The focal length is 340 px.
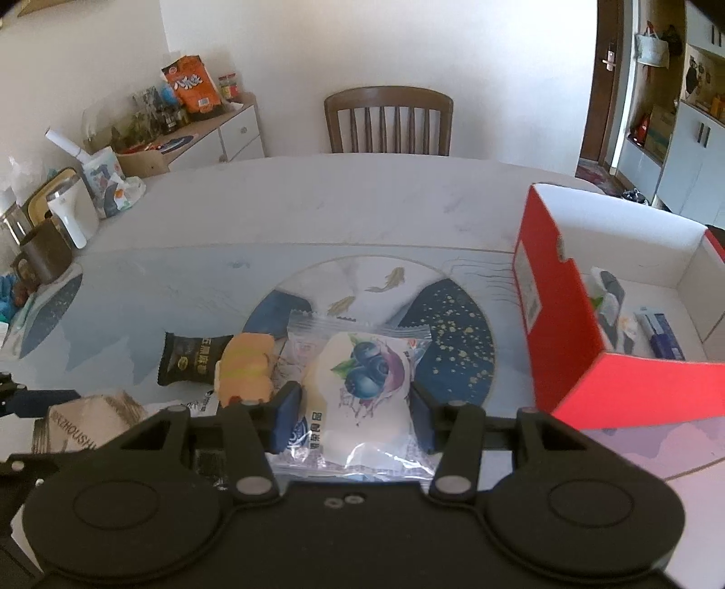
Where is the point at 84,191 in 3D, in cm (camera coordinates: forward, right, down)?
(48.9, -55.4, -24.0)

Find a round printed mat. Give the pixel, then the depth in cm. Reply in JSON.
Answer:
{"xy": [458, 335], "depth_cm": 30.8}

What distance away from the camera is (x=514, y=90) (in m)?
0.929

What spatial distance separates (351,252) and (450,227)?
0.455ft

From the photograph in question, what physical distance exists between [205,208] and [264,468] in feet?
1.857

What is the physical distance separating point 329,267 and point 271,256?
0.082m

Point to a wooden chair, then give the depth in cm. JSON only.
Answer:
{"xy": [389, 97], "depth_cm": 100.7}

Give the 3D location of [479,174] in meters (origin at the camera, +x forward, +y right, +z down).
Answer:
(0.530, 0.216, -0.236)

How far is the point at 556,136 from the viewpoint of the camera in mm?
1012

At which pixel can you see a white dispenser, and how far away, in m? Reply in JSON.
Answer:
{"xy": [73, 218], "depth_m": 0.453}

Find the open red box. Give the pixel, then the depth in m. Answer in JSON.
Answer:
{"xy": [558, 317], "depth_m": 0.226}

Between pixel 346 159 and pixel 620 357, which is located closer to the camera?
pixel 620 357

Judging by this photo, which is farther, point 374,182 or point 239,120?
point 239,120

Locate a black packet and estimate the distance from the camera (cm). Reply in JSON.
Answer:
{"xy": [190, 358], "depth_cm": 27.4}

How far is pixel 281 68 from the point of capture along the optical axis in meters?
0.994

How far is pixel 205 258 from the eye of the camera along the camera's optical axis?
1.399ft

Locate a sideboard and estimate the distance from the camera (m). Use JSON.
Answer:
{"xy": [218, 132], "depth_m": 0.894}

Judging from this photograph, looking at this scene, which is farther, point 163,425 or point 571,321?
point 571,321

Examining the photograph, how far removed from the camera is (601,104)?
1.928m

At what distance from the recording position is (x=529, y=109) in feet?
3.172

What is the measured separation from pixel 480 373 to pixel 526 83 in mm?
1177

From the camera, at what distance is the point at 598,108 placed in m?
1.962

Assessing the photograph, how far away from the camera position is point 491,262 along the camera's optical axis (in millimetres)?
375
